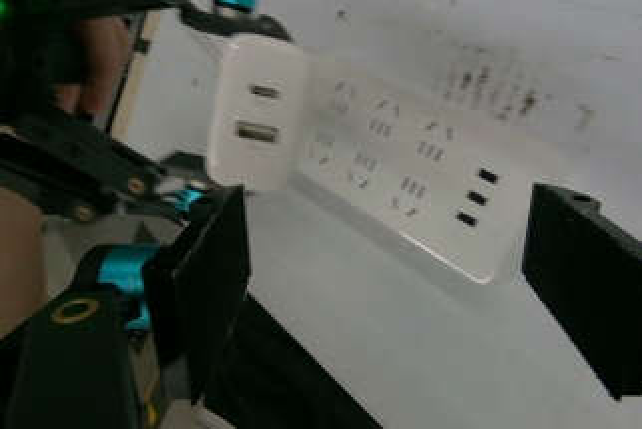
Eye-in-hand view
Prompt: Looking at a see-through print of this image from behind, is the strip to the right or left of the charger?
Response: Left.

Prompt: If an ultrasonic sensor beside the lens pinged both, which echo would return first: the charger or the strip?
Response: The charger.

Prompt: If a flashlight at the strip were aimed straight at the charger, which way across the photo would its beam point, left or right?
Response: Left.

